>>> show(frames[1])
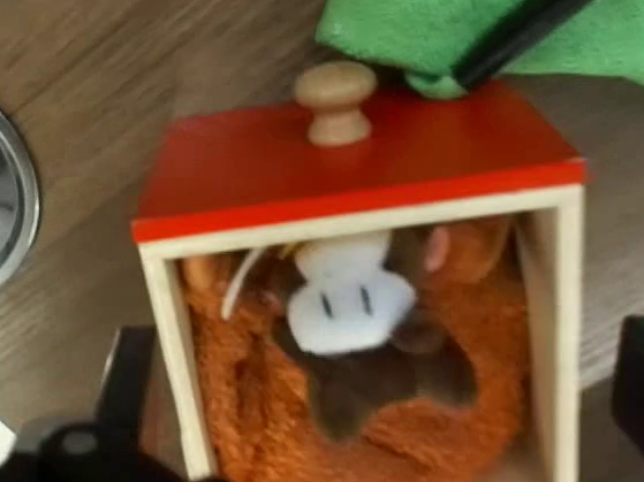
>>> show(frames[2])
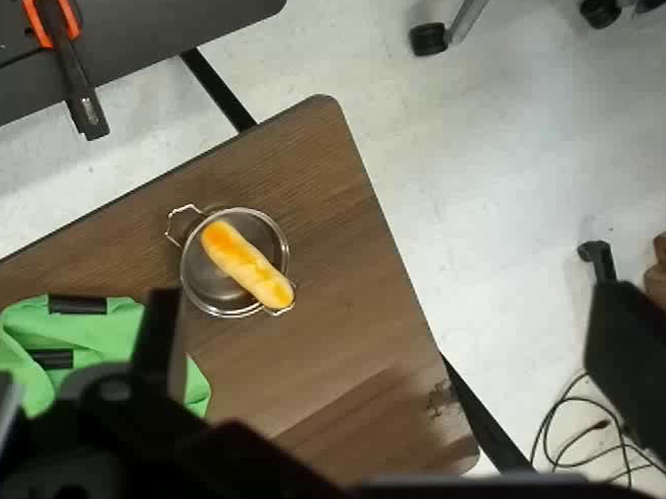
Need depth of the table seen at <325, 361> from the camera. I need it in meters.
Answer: About 0.731 metres
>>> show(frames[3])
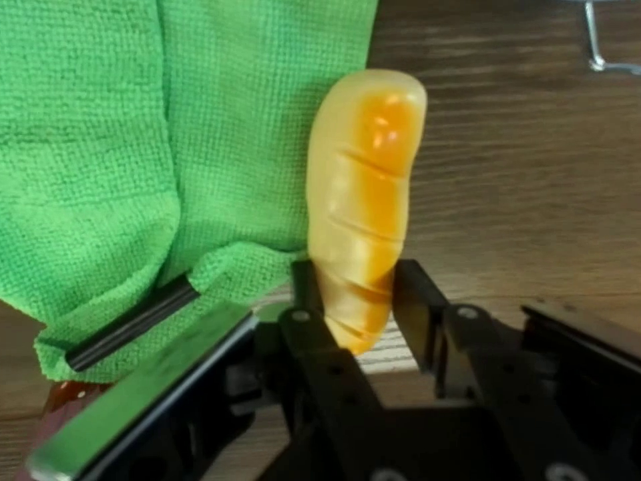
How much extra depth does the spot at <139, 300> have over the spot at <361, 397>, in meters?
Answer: About 0.077 metres
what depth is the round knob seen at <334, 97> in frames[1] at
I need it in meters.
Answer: About 0.240 metres
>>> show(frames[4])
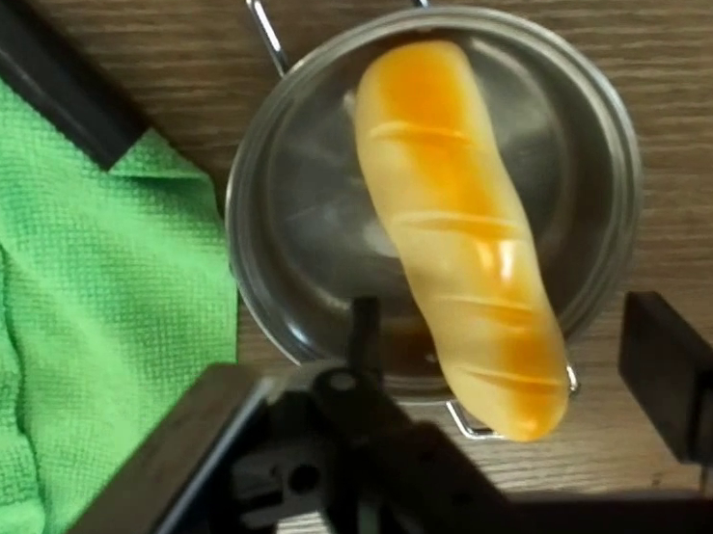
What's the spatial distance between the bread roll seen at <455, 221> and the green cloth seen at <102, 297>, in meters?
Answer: About 0.098 metres
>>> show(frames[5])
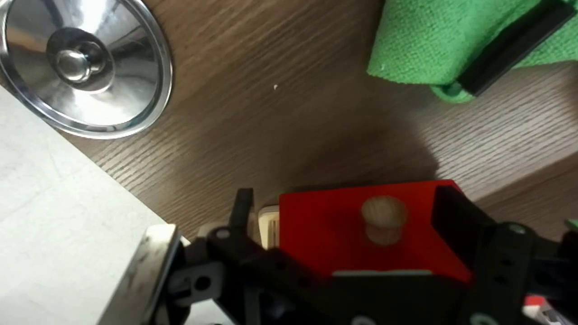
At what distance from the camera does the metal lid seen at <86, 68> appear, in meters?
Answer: About 0.187 metres
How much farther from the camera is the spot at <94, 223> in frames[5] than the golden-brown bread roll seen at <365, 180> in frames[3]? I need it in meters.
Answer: 1.030 metres
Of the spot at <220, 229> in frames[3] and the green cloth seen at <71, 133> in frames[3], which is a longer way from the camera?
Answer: The spot at <220, 229> in frames[3]
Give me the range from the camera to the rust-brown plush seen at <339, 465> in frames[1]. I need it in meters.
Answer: About 0.257 metres
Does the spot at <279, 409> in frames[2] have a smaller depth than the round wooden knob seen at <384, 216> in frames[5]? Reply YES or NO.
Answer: NO
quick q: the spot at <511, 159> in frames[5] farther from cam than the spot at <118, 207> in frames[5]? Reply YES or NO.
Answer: NO
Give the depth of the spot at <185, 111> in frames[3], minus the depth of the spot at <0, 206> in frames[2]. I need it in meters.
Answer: -1.071 metres
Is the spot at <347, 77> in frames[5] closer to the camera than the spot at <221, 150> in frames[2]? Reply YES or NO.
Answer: YES
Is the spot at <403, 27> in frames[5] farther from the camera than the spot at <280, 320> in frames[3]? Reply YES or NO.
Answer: YES
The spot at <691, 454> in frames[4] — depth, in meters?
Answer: About 0.133 metres
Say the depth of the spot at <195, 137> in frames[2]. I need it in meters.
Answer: About 1.321 metres
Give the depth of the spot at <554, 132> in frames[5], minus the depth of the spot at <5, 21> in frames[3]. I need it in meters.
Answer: 0.080 metres
